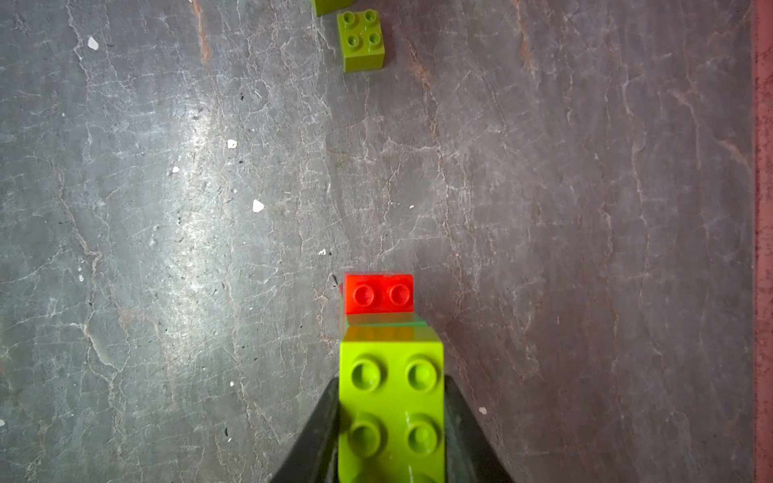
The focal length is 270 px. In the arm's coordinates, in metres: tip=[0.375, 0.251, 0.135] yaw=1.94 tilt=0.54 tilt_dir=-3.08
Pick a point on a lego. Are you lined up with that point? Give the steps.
Lego: at (360, 36)
Going straight down, the gripper lands at: (384, 390)
Error right in the picture ≈ -0.001 m
Error up in the picture ≈ 0.196 m
Picture right, in the arm's axes = (cos(yaw), sin(yaw)) = (cos(1.94), sin(1.94)) = (-0.361, 0.933)
Picture up, in the arm's axes = (-sin(yaw), cos(yaw)) = (-0.933, -0.361)
Move = error right * picture right + error up * picture up = -0.001 * (-0.361, 0.933) + 0.196 * (-0.933, -0.361) = (-0.183, -0.072) m
Goal = tip + move = (0.375, 0.251) + (-0.183, -0.072) = (0.192, 0.179) m
Length of the move = sqrt((-0.183)^2 + (-0.072)^2) = 0.197 m
Lined up (within 0.02 m)? 0.197 >= 0.02, so no
